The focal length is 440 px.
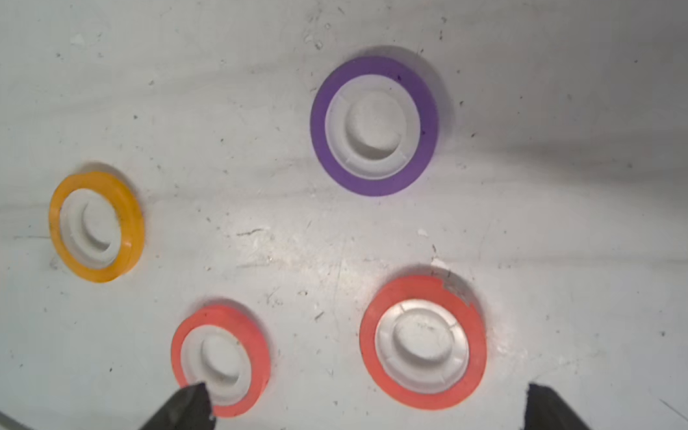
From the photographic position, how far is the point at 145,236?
234 mm

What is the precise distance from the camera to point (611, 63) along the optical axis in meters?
0.15

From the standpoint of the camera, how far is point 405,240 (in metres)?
0.19

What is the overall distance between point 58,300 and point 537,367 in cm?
25.4

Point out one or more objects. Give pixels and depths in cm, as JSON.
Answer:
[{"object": "purple tape roll", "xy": [373, 124], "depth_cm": 18.1}]

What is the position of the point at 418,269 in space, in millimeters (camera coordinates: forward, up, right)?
(192, -21, 33)

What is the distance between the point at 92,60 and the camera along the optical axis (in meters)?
0.22

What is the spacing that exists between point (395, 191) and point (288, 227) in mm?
54

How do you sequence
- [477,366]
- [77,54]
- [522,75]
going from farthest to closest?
[77,54]
[477,366]
[522,75]

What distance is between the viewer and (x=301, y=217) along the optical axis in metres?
0.20

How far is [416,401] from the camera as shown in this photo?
0.20 meters

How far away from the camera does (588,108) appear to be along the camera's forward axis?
0.15 meters

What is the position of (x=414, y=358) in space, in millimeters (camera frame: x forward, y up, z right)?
(196, -57, 31)

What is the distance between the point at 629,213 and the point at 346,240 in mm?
114

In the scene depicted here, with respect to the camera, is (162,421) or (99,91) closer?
(162,421)

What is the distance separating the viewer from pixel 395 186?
0.18 m

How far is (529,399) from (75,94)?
9.42 inches

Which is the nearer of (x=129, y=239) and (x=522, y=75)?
(x=522, y=75)
